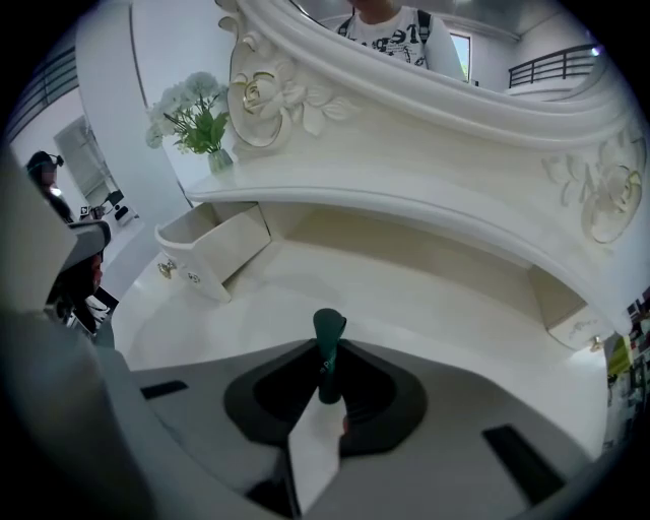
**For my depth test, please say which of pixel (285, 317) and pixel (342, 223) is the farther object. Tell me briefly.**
Of the pair pixel (285, 317) and pixel (342, 223), the one farther out is pixel (342, 223).

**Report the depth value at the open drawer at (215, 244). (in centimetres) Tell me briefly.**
From the lens, the open drawer at (215, 244) is about 13.6 cm away.

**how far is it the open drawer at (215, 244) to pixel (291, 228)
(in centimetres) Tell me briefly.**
The straight-line distance between the open drawer at (215, 244) and pixel (291, 228) is 10.8 cm.

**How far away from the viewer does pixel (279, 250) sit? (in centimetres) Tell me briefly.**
Relative to the camera, pixel (279, 250) sits at a depth of 20.0 cm.

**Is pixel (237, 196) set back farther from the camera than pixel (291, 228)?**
no

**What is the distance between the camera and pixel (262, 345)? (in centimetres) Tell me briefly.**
The range from the camera to pixel (262, 345) is 12.2 cm.

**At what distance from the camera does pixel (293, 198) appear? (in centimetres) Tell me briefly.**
In this image, the depth of pixel (293, 198) is roughly 11.3 cm.

